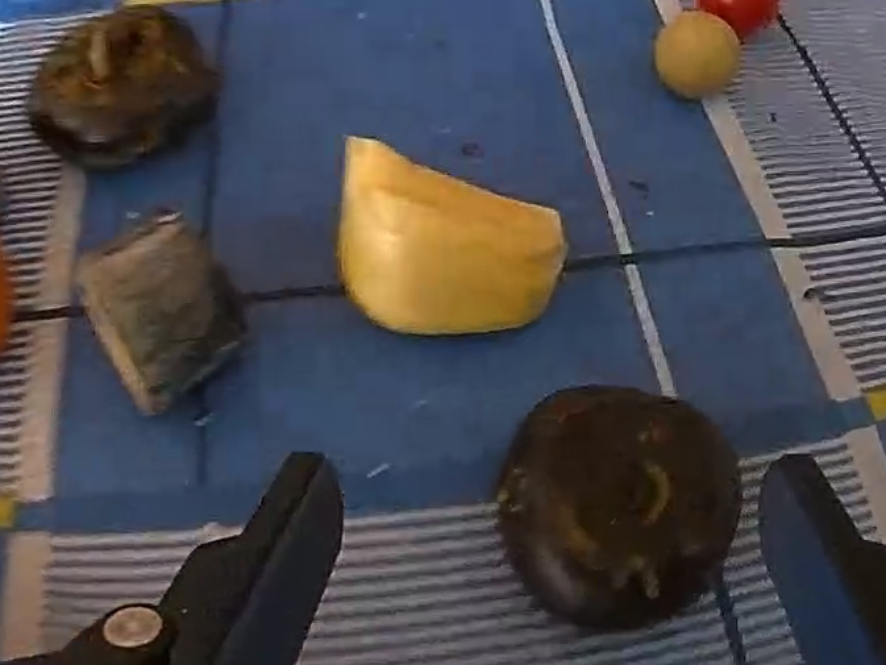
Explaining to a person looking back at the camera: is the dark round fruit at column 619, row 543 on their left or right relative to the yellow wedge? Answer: left
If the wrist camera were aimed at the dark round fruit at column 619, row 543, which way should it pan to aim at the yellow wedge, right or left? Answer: left
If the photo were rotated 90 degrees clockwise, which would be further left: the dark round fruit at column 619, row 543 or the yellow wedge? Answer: the dark round fruit
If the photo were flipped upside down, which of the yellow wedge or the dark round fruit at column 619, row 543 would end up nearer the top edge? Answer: the dark round fruit
